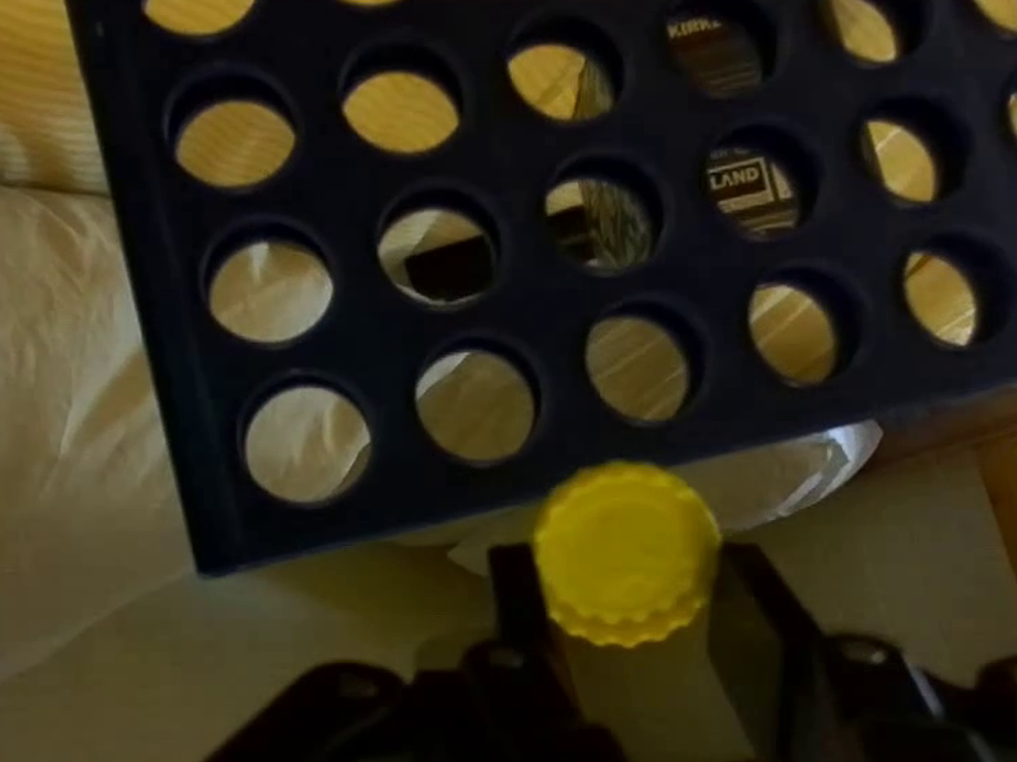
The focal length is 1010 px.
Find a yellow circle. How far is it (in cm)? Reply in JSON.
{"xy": [626, 552], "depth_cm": 16.8}
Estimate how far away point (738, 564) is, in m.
0.16
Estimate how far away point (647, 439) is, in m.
0.20
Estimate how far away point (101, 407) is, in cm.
46.5
